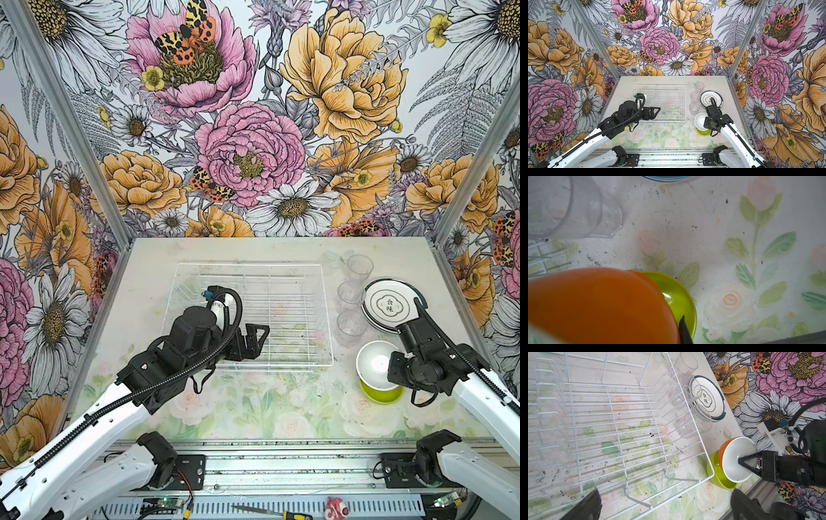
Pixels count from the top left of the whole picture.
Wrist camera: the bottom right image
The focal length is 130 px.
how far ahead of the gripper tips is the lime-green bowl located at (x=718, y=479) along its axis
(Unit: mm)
205 mm
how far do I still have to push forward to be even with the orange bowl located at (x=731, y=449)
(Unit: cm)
23.2 cm
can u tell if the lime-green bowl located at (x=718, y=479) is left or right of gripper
Right
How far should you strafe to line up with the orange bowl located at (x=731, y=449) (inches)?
Right by 7.2 in
